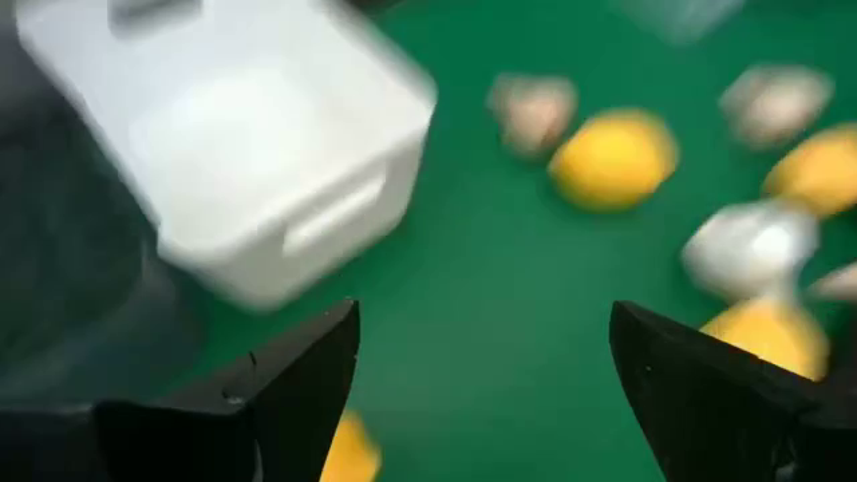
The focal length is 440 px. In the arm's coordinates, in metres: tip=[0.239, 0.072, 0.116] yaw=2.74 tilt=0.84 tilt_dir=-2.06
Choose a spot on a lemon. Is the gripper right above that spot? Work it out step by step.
Lemon: at (351, 449)
Where the gripper would land: (429, 401)
Error right in the picture ≈ -0.037 m
Error up in the picture ≈ -0.025 m
Picture right, in the arm's axes = (cos(yaw), sin(yaw)) = (cos(2.74), sin(2.74)) = (-0.920, 0.391)
Picture up, in the arm's axes = (-sin(yaw), cos(yaw)) = (-0.391, -0.920)
Move = error right × picture right + error up × picture up = -0.037 × (-0.920, 0.391) + (-0.025) × (-0.391, -0.920) = (0.044, 0.009) m
New position = tip + move = (0.239, 0.072) + (0.044, 0.009) = (0.283, 0.081) m
Distance to move = √(0.044² + 0.009²) = 0.045 m
Lined up (within 0.02 m)? 0.045 ≥ 0.02, so no
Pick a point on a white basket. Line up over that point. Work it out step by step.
White basket: at (241, 134)
Where the gripper would land: (429, 401)
Error right in the picture ≈ -0.098 m
Error up in the picture ≈ 0.113 m
Picture right, in the arm's axes = (cos(yaw), sin(yaw)) = (cos(2.74), sin(2.74)) = (-0.920, 0.391)
Picture up, in the arm's axes = (-sin(yaw), cos(yaw)) = (-0.391, -0.920)
Move = error right × picture right + error up × picture up = -0.098 × (-0.920, 0.391) + 0.113 × (-0.391, -0.920) = (0.046, -0.142) m
New position = tip + move = (0.239, 0.072) + (0.046, -0.142) = (0.285, -0.070) m
Distance to move = √(0.046² + (-0.142)²) = 0.149 m
Lined up already (within 0.02 m)? 0.149 ≥ 0.02, so no
